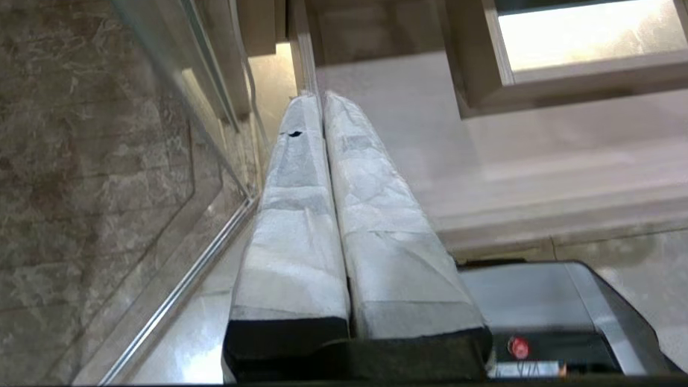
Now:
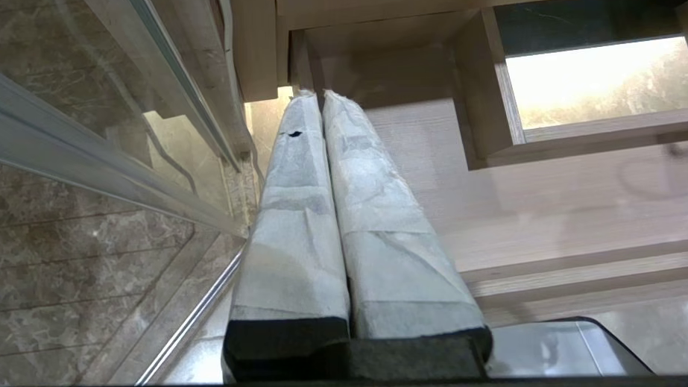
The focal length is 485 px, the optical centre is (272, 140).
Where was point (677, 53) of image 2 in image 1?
[664, 11]
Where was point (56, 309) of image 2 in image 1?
[59, 266]
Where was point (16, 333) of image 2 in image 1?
[20, 289]
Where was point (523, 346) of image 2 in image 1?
[510, 286]
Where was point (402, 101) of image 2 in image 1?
[397, 54]
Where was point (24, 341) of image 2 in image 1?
[28, 296]
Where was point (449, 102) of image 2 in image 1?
[441, 54]
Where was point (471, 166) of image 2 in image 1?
[463, 115]
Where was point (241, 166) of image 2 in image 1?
[241, 127]
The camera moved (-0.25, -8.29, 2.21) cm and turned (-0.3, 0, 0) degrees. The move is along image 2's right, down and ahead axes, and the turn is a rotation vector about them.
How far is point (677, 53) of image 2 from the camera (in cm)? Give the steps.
Match in image 1: (664, 11)
Lens distortion: too large to triangulate
Estimated depth: about 80.2 cm
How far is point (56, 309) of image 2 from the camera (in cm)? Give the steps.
Match in image 1: (59, 266)
Lens distortion: small
With the camera's turn undone = (59, 266) rotated by (0.3, 0, 0) degrees = (59, 263)
Parallax in y = 263 - 309 = -46 px
Pixels from centre = 263 - 140 = 123 px
Depth = (focal length * move down - pixels from centre * move ahead) / parallax = (485 * (-8.29) - 123 * 2.21) / (-46) = (-4020.65 - 271.83) / (-46) = -4292.48 / (-46) = 93.3 cm
